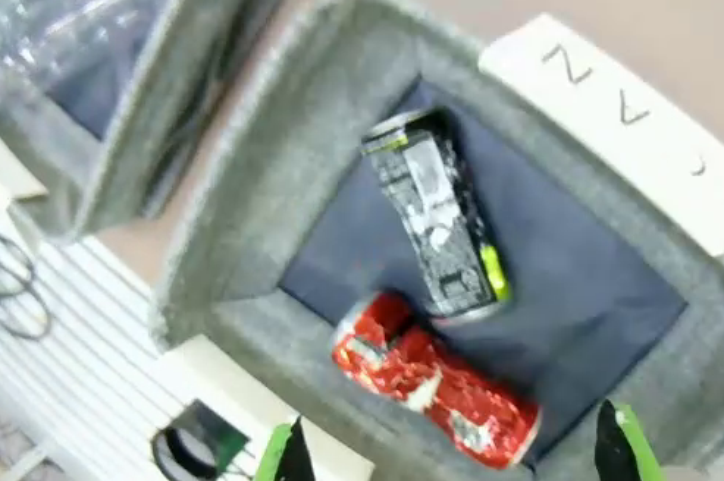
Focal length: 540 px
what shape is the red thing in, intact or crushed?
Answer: crushed and dented
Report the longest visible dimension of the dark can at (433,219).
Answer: I'd put the dark can at (433,219) at 0.114 m.
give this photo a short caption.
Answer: two crumpled drink cans, one red and one black, lie in a grey fabric bin.
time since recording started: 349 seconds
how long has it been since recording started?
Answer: 349 seconds
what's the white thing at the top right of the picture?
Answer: a label with handwritten letters
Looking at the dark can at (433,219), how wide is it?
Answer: My estimate is 0.041 m.
